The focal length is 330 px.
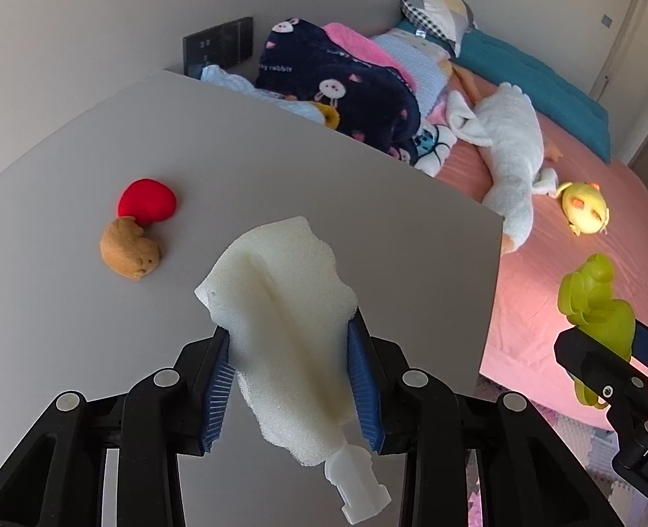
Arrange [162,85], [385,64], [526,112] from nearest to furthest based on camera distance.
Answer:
[162,85] < [385,64] < [526,112]

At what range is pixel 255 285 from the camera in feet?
0.347

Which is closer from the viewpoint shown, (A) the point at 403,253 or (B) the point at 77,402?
(B) the point at 77,402

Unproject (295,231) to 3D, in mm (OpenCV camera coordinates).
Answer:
(-11, -12, 123)

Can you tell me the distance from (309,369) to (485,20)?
2930 mm

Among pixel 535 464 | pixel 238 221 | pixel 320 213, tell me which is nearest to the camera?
pixel 535 464

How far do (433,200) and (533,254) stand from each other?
59.6 cm

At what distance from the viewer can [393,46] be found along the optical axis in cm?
84.4

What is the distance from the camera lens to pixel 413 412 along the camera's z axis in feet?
0.242

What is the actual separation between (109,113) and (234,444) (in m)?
0.371

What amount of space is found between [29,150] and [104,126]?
10.0 cm

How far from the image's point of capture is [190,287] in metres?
0.219

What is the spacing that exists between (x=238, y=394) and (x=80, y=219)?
19.5 centimetres

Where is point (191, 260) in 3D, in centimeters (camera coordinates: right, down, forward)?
(-9.7, -0.2, 23.1)

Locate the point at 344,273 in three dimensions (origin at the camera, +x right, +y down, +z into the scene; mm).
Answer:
(16, 8, 253)

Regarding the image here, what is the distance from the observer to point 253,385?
10.5 centimetres

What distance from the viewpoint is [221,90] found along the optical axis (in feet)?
1.198

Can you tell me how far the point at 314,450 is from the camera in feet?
0.331

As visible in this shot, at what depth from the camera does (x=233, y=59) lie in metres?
0.502

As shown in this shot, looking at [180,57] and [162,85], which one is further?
[180,57]

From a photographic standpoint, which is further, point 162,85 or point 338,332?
point 162,85

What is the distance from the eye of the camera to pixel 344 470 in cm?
9.7

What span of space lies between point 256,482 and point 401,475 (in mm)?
89
